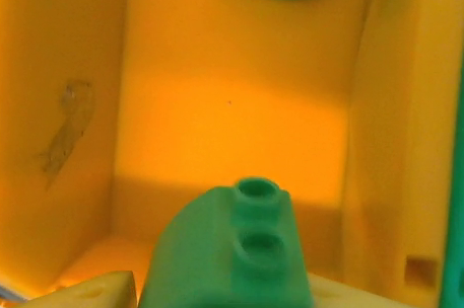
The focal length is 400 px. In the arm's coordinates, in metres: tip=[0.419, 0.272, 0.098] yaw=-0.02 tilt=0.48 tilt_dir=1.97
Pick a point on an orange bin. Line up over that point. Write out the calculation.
Orange bin: pixel (226, 121)
Spot straight below the gripper: (207, 292)
Error right in the picture ≈ -0.008 m (measured in the arm's xy plane; from this camera angle, the point appears right of the landing spot)
Error up in the picture ≈ 0.042 m
Picture right, in the arm's axes = (cos(yaw), sin(yaw)) = (cos(-0.02), sin(-0.02)) = (1.000, -0.020)
Picture up, in the arm's axes = (-sin(yaw), cos(yaw)) = (0.020, 1.000)
Move = error right * picture right + error up * picture up = -0.008 * (1.000, -0.020) + 0.042 * (0.020, 1.000) = (-0.007, 0.042) m
New position = tip + move = (0.419, 0.272) + (-0.007, 0.042) = (0.412, 0.314) m
Distance to move = sqrt((-0.007)^2 + 0.042^2) = 0.043 m
Lined up already (within 0.02 m)? 0.043 >= 0.02, so no
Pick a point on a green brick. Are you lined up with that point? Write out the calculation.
Green brick: pixel (221, 287)
Spot straight below the gripper: (207, 292)
Error right in the picture ≈ 0.007 m
Error up in the picture ≈ 0.011 m
Picture right, in the arm's axes = (cos(yaw), sin(yaw)) = (cos(-0.02), sin(-0.02)) = (1.000, -0.020)
Picture up, in the arm's axes = (-sin(yaw), cos(yaw)) = (0.020, 1.000)
Move = error right * picture right + error up * picture up = 0.007 * (1.000, -0.020) + 0.011 * (0.020, 1.000) = (0.007, 0.011) m
New position = tip + move = (0.419, 0.272) + (0.007, 0.011) = (0.426, 0.283) m
Distance to move = sqrt(0.007^2 + 0.011^2) = 0.013 m
Lined up (within 0.02 m)? 0.013 < 0.02, so yes
